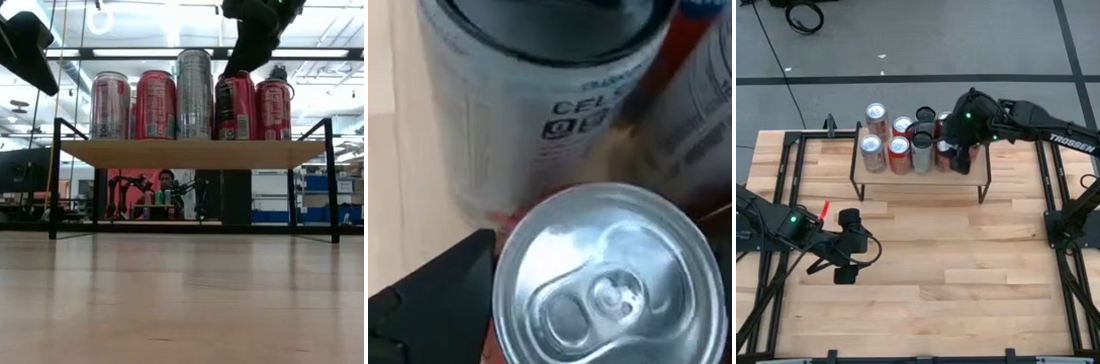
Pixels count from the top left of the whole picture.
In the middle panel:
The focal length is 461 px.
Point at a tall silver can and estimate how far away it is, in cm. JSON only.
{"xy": [531, 38], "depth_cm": 8.5}
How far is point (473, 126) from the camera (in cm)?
11.3
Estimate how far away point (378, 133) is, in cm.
38.0
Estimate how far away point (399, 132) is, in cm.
38.3
